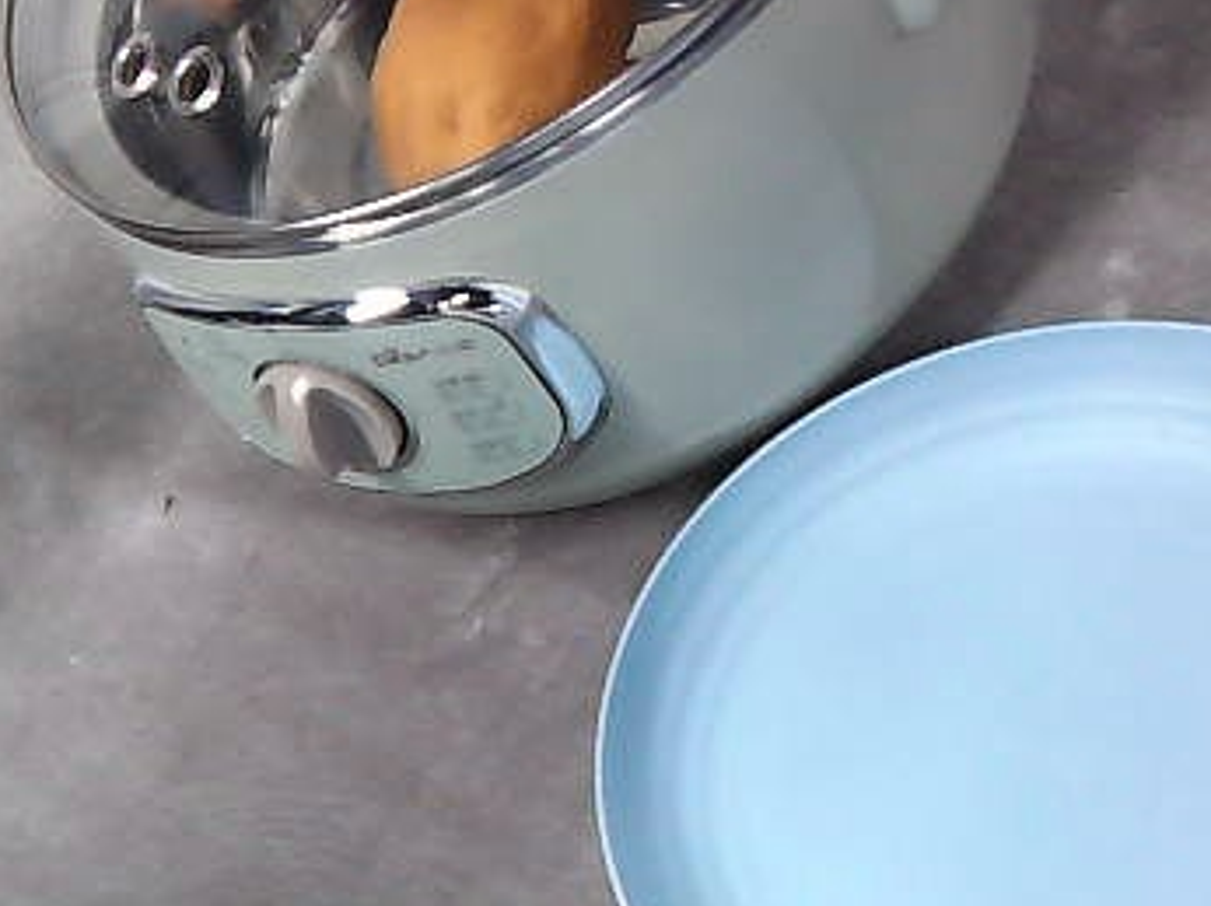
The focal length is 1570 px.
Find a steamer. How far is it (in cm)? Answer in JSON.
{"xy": [775, 243], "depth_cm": 35.2}
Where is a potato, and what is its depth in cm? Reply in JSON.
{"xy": [505, 26], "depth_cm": 38.6}
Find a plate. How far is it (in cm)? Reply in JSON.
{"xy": [1086, 697], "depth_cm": 35.6}
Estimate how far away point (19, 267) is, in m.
0.61
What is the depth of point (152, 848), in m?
0.47
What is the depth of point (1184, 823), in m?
0.34
